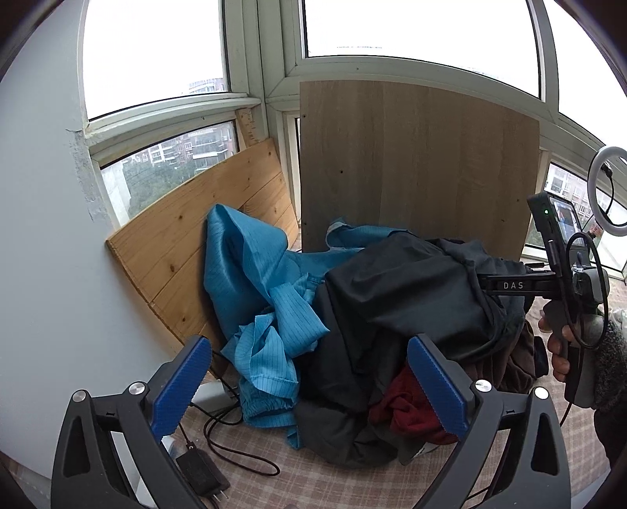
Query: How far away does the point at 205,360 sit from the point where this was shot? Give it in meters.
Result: 0.100 meters
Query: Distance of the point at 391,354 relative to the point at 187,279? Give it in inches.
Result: 10.4 inches
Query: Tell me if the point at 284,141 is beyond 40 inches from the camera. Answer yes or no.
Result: No
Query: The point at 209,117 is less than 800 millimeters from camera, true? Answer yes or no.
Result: Yes
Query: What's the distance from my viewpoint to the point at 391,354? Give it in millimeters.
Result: 244 millimeters
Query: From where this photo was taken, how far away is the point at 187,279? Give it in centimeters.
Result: 28.4 centimeters
